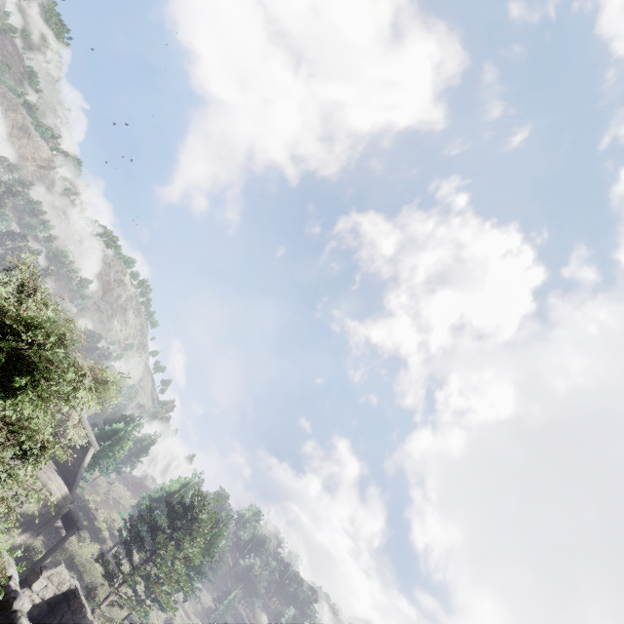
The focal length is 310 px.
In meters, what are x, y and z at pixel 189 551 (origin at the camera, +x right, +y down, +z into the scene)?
(-8.44, 16.51, 21.52)

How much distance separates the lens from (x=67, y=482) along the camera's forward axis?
74.2ft

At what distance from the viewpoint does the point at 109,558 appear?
120 feet

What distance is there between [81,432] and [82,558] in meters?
25.3

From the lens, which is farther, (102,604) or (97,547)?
(97,547)

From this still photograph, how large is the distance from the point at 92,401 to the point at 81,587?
30833 millimetres

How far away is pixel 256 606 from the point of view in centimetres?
7581

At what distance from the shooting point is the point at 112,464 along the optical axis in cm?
3262

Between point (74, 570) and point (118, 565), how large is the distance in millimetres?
11268

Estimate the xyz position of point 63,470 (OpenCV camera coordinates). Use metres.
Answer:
(-18.84, 12.03, 23.69)

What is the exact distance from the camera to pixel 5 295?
20.4 feet

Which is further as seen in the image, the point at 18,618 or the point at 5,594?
the point at 5,594

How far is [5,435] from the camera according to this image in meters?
6.04

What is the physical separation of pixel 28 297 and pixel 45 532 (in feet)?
103

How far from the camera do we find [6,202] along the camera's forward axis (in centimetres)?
6744

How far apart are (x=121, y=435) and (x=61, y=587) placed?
81.6 feet

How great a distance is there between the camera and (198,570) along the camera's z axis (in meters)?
26.5

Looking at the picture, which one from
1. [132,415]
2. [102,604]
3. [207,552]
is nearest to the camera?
[102,604]

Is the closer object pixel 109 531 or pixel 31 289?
pixel 31 289

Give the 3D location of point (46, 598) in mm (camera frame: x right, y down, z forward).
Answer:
(-9361, 10082, 10992)

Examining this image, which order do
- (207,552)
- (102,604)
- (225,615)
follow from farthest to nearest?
(225,615) → (207,552) → (102,604)

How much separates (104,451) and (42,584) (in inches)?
934

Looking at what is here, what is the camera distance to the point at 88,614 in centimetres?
1088
